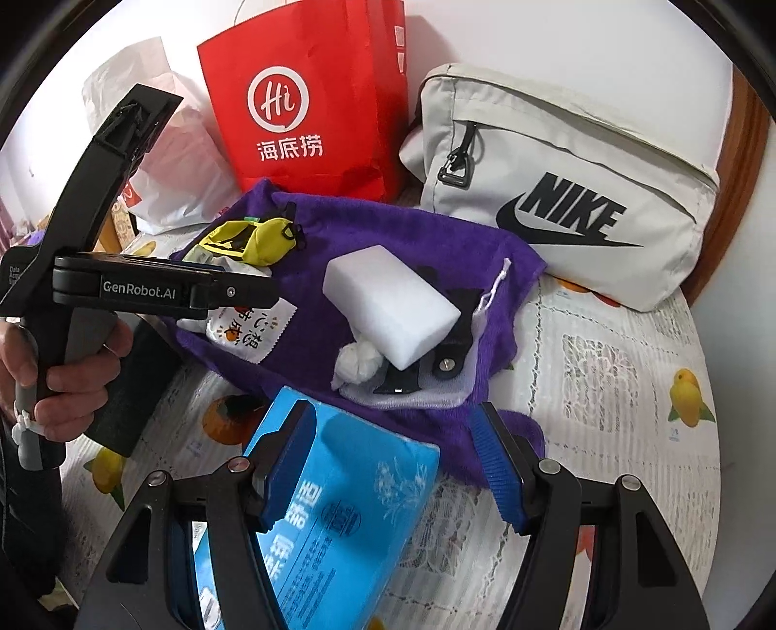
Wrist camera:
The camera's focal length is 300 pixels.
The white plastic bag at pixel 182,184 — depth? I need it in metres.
around 0.305 metres
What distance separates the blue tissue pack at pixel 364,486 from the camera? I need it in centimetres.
around 11.3 centimetres
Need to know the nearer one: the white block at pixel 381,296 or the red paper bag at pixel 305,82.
the white block
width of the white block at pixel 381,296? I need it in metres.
around 0.054 metres
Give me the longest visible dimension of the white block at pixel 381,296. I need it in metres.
around 0.087 metres
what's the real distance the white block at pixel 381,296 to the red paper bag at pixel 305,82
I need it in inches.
around 9.9 inches
